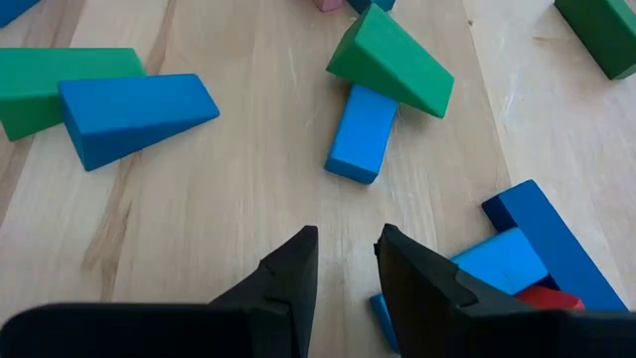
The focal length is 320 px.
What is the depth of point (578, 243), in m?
0.147
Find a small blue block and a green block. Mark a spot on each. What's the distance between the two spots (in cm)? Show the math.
Small blue block: pixel (520, 208), depth ~ 15.0 cm
Green block: pixel (381, 59), depth ~ 14.8 cm
Difference across the image ~ 9.5 cm
Depth difference = 15.0 - 14.8 = 0.2 cm
Distance = sqrt(difference across the image**2 + depth difference**2) = sqrt(9.5**2 + 0.2**2) = 9.5 cm
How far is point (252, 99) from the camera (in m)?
0.169
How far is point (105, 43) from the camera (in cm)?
17.0
